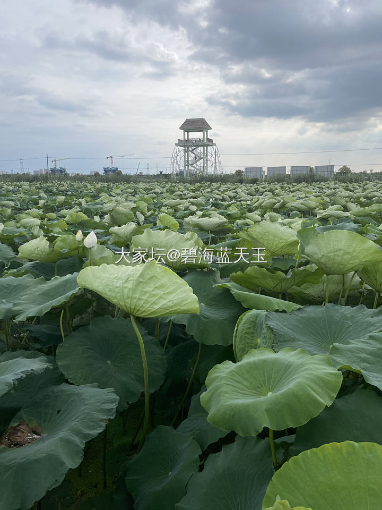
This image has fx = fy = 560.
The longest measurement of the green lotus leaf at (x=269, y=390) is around 0.4 m.
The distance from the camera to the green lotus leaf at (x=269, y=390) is 1.6 m.
